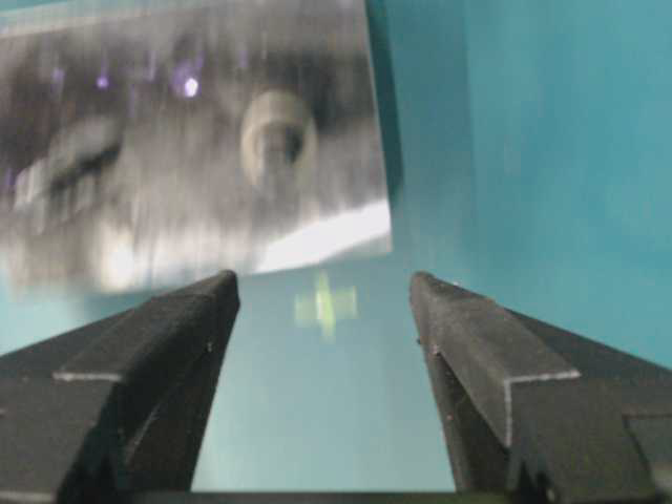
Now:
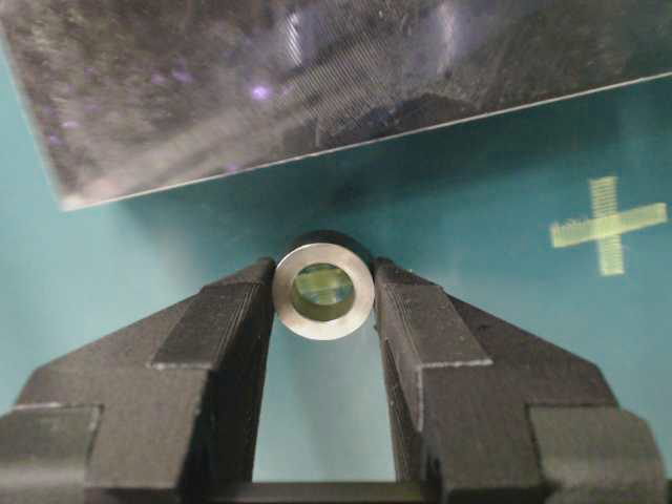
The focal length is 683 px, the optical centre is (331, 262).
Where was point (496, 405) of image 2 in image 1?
on the gripper
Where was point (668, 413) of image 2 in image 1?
[361, 399]
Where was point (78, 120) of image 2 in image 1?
[23, 244]
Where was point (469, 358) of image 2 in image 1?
on the gripper
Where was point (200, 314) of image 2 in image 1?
on the gripper
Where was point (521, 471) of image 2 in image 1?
on the gripper
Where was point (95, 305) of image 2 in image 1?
[26, 328]
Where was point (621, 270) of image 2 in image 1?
[332, 323]
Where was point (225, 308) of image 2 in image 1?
on the gripper
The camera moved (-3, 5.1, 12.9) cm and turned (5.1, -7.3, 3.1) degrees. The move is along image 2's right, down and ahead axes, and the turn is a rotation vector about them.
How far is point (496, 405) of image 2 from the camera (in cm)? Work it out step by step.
Match in image 1: it moves with the camera, so can't triangulate
Depth by eye ≈ 8.2 cm
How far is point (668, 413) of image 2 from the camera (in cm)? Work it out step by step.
Match in image 1: (361, 399)
Lens distortion: small
With the camera's turn undone = (361, 399) rotated by (-5.1, 7.3, -3.1) degrees = (460, 462)
Shift in x = 460 - 668 = -208 px
Pixels from centre = 460 - 331 = 129 px
Depth = (focal length × move right - pixels from centre × move ahead) / shift = (683 × (-3) - 129 × 12.9) / (-208) = (-2049 - 1664.1) / (-208) = -3713.1 / (-208) = 17.9 cm
